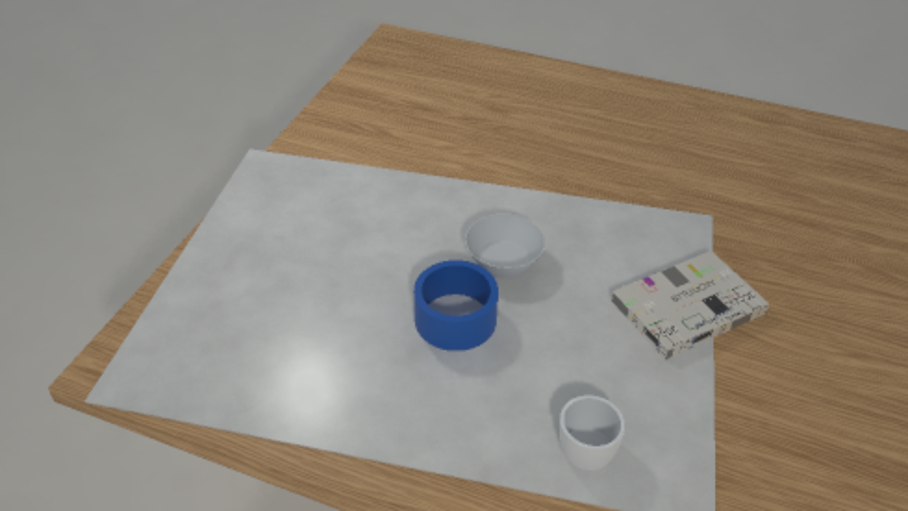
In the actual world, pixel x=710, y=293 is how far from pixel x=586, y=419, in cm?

23.3

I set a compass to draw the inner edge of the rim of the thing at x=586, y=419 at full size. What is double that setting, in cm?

5.4

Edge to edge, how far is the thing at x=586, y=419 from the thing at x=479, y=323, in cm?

13.4

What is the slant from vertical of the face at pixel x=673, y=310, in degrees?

90

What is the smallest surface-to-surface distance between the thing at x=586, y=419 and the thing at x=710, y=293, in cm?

11.7

